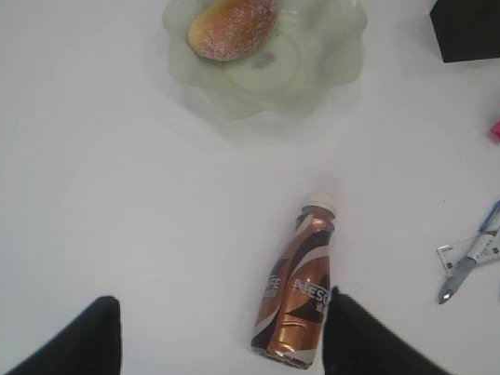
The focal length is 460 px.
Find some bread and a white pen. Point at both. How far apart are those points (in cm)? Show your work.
Bread: pixel (231, 29), depth ≈ 48.9 cm
White pen: pixel (498, 217), depth ≈ 46.9 cm
Offset in the image plane ≈ 33.6 cm
Depth offset = 48.9 − 46.9 = 2.0 cm
Straight-line distance = √(offset in the image plane² + depth offset²) = √(33.6² + 2.0²) = 33.7 cm
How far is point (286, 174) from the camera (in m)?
0.496
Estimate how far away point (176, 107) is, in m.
0.523
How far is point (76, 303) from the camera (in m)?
0.458
